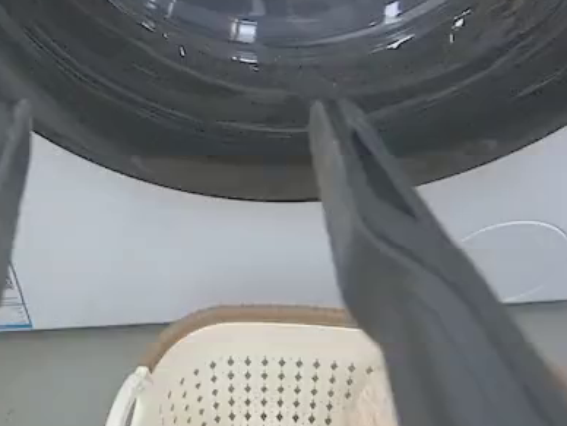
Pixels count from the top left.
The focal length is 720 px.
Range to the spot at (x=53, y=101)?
approximately 42.9 cm
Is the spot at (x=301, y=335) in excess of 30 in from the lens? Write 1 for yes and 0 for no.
0
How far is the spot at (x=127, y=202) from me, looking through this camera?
approximately 55.1 cm
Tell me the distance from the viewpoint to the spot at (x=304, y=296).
approximately 65.8 cm
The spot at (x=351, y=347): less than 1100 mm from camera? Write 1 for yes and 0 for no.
1
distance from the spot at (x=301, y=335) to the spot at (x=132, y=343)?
approximately 20.2 cm
